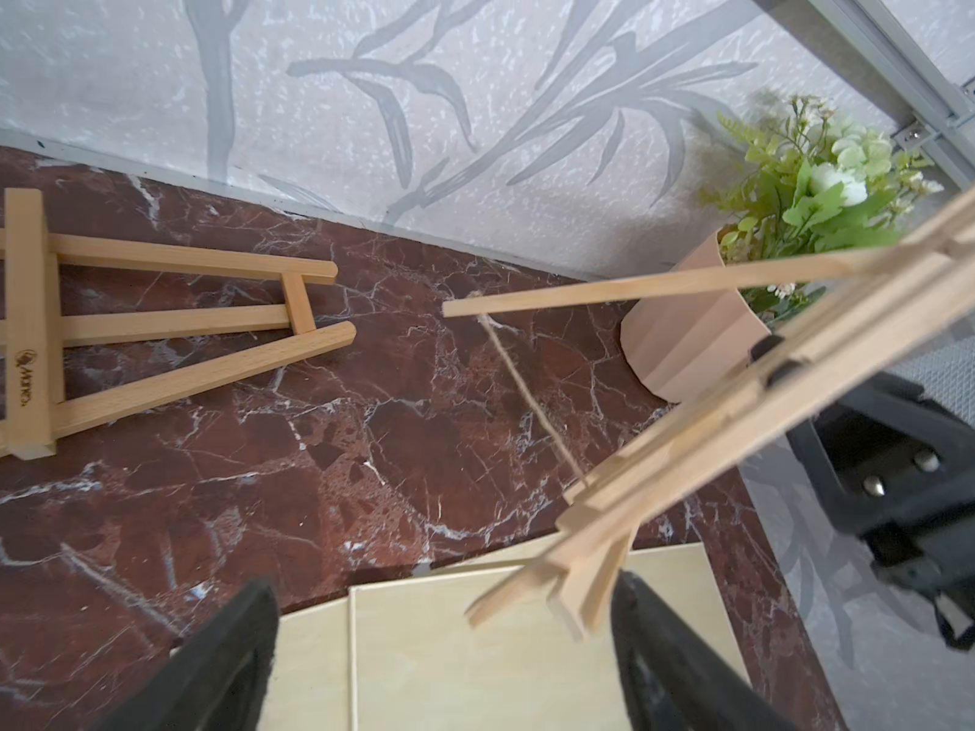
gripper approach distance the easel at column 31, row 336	18.7 cm
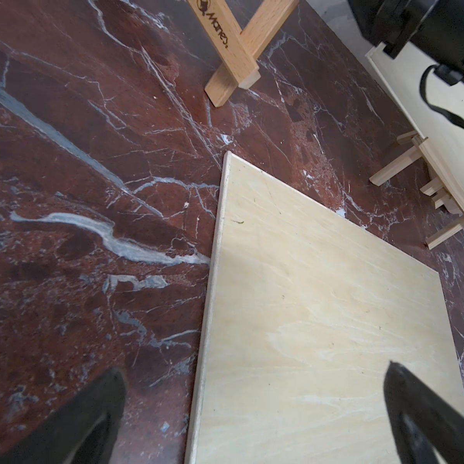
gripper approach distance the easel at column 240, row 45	16.9 cm
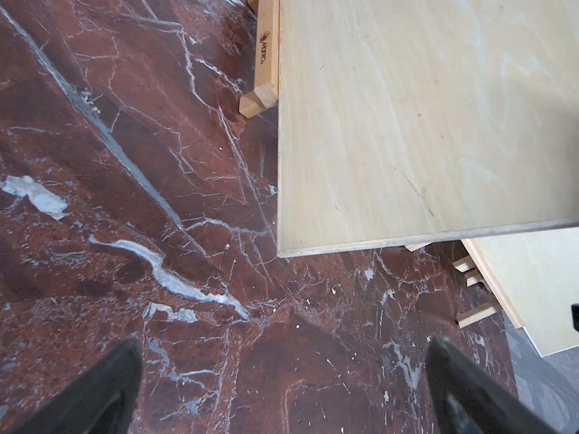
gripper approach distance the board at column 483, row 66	13.8 cm
